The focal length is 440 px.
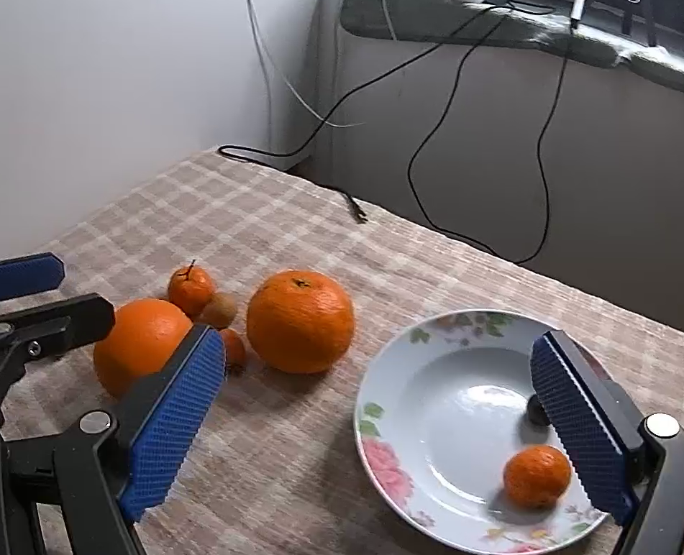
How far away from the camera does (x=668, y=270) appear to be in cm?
55.0

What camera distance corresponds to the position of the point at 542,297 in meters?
0.371

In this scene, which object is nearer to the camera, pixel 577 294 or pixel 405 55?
pixel 577 294

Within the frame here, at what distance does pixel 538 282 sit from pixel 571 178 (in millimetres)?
273

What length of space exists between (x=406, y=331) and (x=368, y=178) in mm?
512

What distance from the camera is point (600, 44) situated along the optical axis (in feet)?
1.431

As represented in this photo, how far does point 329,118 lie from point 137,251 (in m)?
0.461

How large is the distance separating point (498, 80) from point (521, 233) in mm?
247

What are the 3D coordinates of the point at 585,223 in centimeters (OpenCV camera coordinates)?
(36.4, -7.2, 59.1)

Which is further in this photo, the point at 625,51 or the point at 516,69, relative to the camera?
the point at 516,69

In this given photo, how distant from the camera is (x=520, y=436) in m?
0.264

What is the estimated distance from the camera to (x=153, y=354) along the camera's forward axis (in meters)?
0.251

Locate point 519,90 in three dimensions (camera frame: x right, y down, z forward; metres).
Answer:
(0.243, -0.251, 0.533)

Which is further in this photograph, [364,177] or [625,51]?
[364,177]

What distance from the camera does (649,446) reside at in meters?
0.066

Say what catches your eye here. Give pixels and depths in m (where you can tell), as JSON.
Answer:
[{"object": "white fridge", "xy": [83, 12], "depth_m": 0.326}, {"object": "floral plate", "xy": [408, 451], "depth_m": 0.252}, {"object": "small mandarin", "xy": [538, 476], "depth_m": 0.208}, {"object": "dark grape", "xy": [536, 411]}]

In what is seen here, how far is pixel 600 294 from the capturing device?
2.108ft

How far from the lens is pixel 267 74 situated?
1.983 feet
